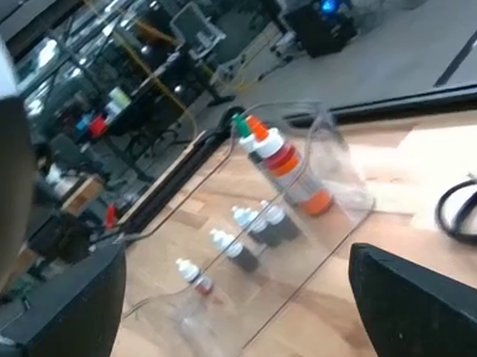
Robot self-check: advance 60 centimeters in gripper direction; still short of the bottle at pixel (x=237, y=252)? (Y/N)
N
